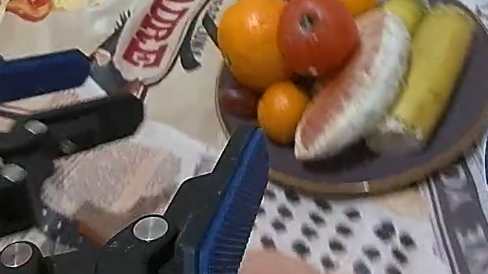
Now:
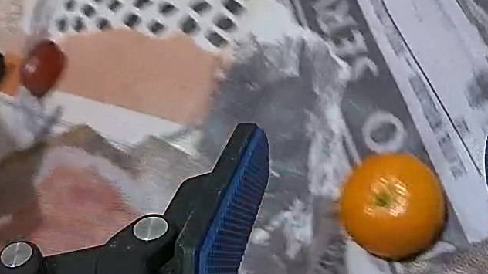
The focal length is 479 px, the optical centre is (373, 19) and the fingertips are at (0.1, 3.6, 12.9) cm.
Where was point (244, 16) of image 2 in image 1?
[408, 267]
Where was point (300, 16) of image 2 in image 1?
[457, 273]
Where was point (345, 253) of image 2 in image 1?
out of view
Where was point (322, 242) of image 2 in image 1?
out of view
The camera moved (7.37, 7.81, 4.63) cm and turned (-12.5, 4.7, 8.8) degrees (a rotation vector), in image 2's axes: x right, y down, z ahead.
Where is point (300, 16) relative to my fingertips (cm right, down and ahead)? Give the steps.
Same point in image 1: (457, 273)
Lens distortion: too large to triangulate
Depth by eye ≈ 21.0 cm
Right of the camera = (x - centre x) * depth / focal length = (300 - 373) * 21.0 / 479 = -3.2 cm
Down from the camera = (y - centre y) * depth / focal length = (16 - 19) * 21.0 / 479 = -0.1 cm
Offset = (right, down, depth) - fingertips = (-3.2, -0.1, 21.0) - (0.1, 3.6, 12.9) = (-3.3, -3.7, 8.1) cm
Between the fingers? no
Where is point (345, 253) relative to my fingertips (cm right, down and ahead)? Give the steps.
Same point in image 1: out of view, so can't triangulate
Depth by eye ≈ 15.0 cm
Right of the camera ≈ -1.0 cm
Down from the camera ≈ 8.0 cm
Offset = (right, down, depth) - fingertips = (-1.0, 8.0, 15.0) - (0.1, 3.6, 12.9) = (-1.1, 4.4, 2.1) cm
Between the fingers? no
